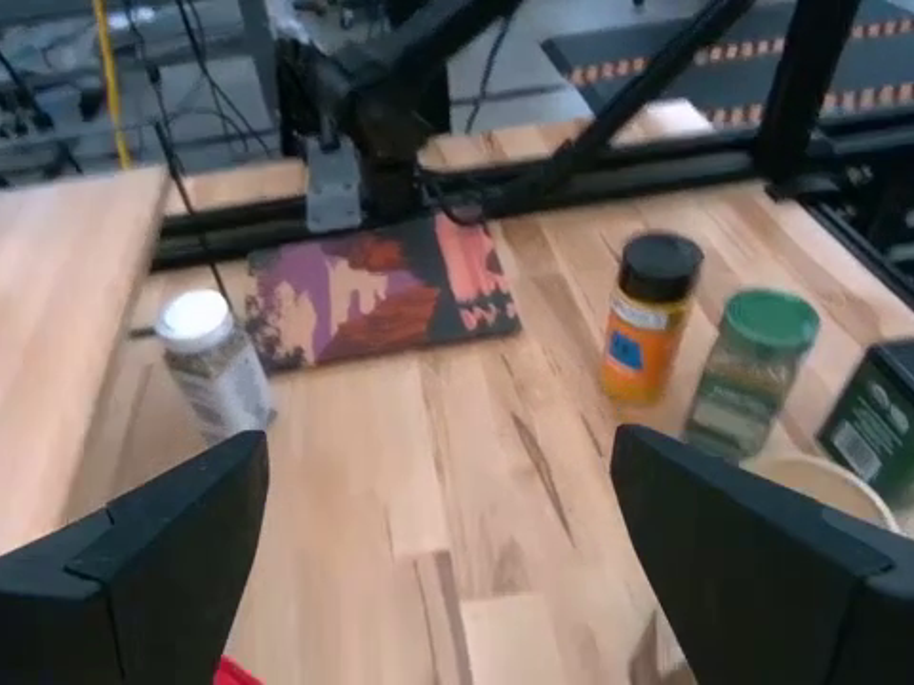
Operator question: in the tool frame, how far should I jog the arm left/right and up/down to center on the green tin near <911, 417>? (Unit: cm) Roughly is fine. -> Right by 25 cm, down by 8 cm
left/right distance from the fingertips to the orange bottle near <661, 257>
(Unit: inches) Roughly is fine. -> Right by 6 in
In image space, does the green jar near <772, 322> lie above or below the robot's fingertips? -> Above
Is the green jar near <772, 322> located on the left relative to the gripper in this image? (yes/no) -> No
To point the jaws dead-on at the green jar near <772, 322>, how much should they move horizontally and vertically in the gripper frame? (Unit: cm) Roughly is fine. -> Right by 18 cm, down by 4 cm
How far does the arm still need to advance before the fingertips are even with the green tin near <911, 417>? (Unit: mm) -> 179 mm
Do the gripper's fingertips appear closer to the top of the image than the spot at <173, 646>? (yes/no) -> Yes
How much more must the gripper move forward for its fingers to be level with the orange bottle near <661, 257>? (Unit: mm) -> 250 mm
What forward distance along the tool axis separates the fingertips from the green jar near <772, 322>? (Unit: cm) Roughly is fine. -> 20 cm
